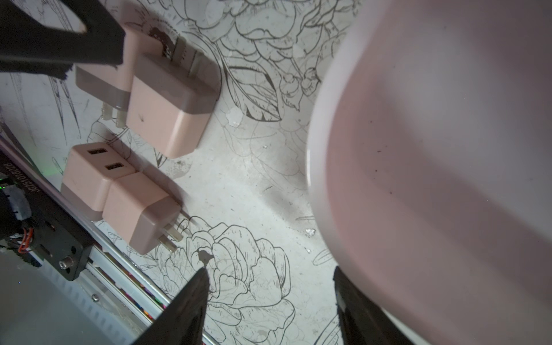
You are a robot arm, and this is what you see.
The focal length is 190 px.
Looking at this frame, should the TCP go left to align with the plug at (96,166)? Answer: yes
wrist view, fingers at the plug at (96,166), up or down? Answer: up
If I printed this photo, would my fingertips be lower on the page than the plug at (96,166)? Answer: yes
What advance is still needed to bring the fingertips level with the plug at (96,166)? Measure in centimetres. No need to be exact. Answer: 6
